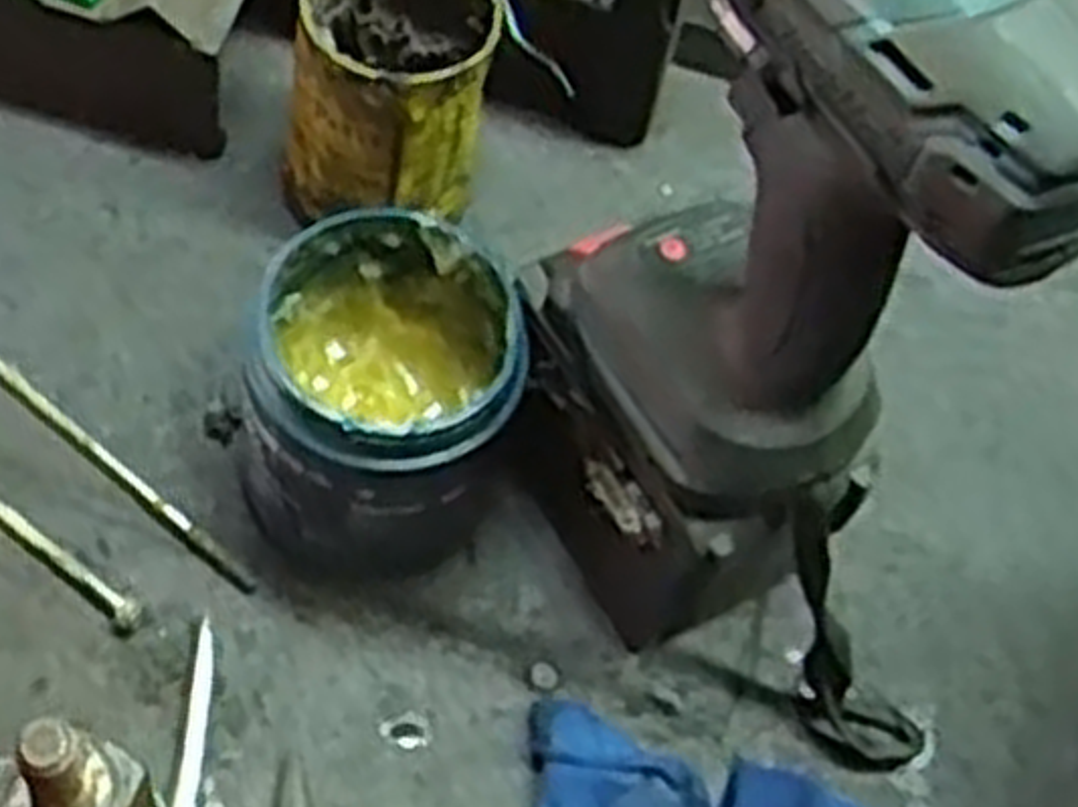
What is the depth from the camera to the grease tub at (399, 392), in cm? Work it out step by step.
Edges: (385, 207), (385, 578)
Physical size parallel to the image plane ≈ 12.7 cm
Size in pixels = 578 - 207 = 371 px
Focal length ≈ 1600 px
Depth = focal length * physical size / size in pixels = 1600 * 12.7 / 371 = 54.8 cm
